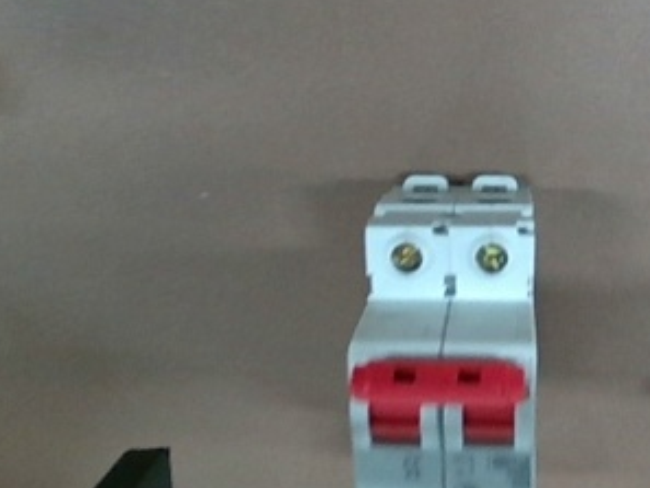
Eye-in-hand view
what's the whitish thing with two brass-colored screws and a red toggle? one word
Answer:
breaker
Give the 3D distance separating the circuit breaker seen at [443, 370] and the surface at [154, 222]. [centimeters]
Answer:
10.7 cm
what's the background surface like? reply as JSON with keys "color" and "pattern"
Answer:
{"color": "brown", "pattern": "plain"}
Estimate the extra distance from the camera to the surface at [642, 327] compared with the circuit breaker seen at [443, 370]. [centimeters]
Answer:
6.0 cm
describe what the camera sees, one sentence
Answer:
A light grey two-pole circuit breaker with a red switch handle sits on a plain brown surface, partly cut off by the bottom of the frame, with a dark gripper tip at the bottom left.
